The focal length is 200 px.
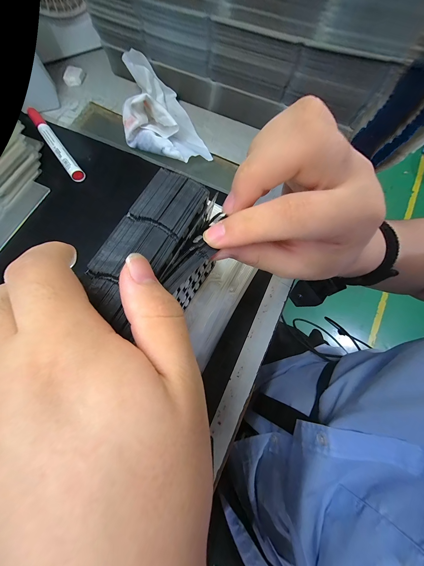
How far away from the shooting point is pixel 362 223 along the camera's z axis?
0.315 feet

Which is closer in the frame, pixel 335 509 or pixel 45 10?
pixel 335 509

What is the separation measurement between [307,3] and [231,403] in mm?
385

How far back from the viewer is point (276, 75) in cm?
23.5

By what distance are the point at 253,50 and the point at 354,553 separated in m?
0.485

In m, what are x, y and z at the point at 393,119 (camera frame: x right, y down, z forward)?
(0.186, -0.168, 0.210)

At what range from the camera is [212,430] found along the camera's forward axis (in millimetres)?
206

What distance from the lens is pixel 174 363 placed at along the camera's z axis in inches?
2.89

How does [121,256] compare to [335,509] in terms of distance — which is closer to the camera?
[121,256]

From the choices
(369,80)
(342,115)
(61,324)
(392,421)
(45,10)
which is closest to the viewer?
(61,324)

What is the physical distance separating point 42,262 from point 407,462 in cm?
30.5

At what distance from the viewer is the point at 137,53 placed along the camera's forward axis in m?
0.268

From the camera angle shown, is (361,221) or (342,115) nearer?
(361,221)

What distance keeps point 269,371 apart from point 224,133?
0.410 metres

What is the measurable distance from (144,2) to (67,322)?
0.358 meters

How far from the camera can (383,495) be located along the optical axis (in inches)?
7.22

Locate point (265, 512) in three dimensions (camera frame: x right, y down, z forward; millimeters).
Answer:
(76, 324, 290)

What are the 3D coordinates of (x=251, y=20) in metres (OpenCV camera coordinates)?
(0.040, -0.264, 0.206)

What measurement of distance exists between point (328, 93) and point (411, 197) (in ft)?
5.928

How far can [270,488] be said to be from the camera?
0.287 metres

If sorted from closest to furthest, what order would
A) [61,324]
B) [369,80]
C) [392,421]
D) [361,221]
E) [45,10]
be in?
[61,324]
[361,221]
[392,421]
[369,80]
[45,10]

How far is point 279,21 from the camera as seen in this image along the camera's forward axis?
201 mm

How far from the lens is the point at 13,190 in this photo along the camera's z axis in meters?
0.264
